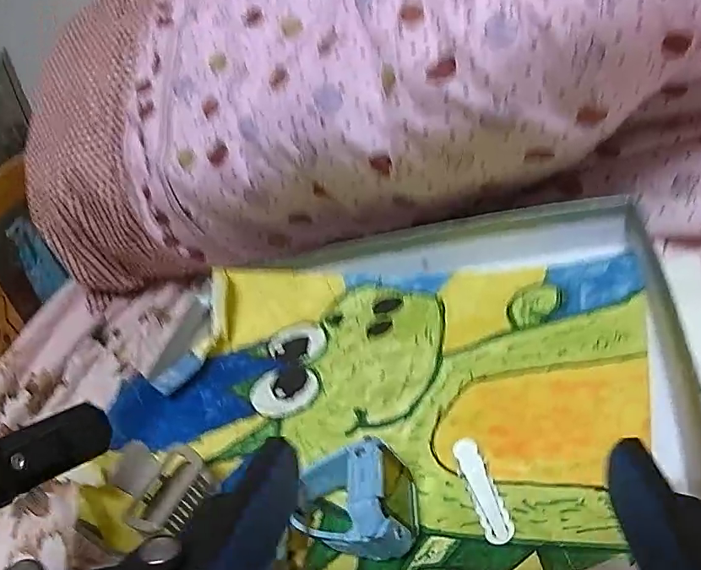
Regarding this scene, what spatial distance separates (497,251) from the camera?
35.1cm

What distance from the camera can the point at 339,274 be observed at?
0.405 meters

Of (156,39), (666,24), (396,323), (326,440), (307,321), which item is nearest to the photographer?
(666,24)

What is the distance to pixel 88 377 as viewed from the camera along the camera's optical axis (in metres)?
0.480

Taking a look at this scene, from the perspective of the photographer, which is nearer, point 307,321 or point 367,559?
point 367,559

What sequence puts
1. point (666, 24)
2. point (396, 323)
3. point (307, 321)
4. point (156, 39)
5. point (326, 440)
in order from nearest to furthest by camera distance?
1. point (666, 24)
2. point (326, 440)
3. point (396, 323)
4. point (307, 321)
5. point (156, 39)

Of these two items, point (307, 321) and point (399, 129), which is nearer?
point (399, 129)

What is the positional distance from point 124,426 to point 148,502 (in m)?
0.086

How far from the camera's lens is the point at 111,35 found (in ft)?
1.585

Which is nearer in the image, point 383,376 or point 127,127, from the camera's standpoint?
point 383,376

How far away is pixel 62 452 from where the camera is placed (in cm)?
14.4

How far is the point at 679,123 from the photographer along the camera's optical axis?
11.75 inches

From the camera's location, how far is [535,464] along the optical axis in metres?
0.224

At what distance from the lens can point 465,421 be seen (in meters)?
0.264

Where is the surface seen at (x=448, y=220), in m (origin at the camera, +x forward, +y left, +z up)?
(0.387, -0.073, 0.049)

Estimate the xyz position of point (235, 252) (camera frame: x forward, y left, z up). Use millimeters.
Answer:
(466, 106, 30)

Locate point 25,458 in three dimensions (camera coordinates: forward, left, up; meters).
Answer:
(0.131, 0.103, -0.050)

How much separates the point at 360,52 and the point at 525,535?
0.291 meters

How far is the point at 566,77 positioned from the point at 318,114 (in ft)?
0.520

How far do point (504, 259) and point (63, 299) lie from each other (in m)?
0.553

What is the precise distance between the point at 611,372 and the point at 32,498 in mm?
432

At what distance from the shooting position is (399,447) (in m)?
0.269

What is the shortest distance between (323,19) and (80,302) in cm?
47.0
